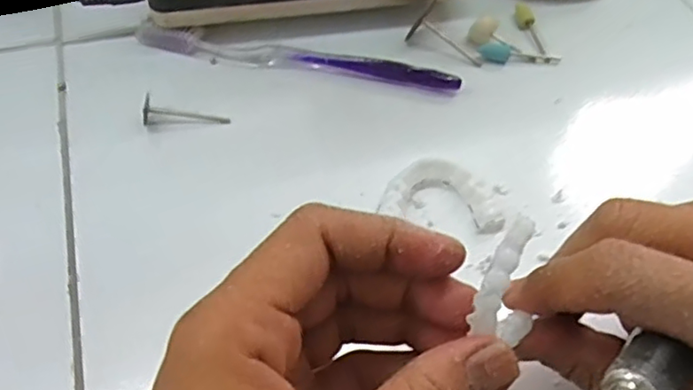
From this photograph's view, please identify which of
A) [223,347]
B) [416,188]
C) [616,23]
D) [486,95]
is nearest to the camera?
[223,347]

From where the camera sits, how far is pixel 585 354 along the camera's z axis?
0.21 meters

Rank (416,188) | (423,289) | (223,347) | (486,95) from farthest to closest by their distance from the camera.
(486,95), (416,188), (423,289), (223,347)

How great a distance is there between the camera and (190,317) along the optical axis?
0.18m

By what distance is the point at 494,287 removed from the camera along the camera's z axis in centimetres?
18.4

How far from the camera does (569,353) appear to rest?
215mm

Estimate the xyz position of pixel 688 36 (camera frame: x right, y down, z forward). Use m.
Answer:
(0.223, -0.103, 0.400)

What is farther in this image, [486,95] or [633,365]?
[486,95]

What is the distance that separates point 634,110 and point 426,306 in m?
0.22

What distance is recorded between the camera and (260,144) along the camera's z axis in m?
0.35

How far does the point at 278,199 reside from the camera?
1.155ft

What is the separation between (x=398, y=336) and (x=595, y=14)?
28.8 cm

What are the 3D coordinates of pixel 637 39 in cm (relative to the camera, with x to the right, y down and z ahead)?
(18.6, -9.9, 39.2)

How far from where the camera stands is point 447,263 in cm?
19.2

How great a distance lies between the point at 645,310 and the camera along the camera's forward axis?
178 millimetres

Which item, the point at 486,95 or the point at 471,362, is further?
the point at 486,95

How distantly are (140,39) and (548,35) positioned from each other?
0.25 m

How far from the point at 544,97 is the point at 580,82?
0.03 metres

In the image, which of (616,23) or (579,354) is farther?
(616,23)

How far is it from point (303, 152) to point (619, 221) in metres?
0.20

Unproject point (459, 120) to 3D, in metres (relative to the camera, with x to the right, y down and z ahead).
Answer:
(0.064, -0.043, 0.349)

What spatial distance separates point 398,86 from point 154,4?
0.14 metres

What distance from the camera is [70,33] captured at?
0.36 m
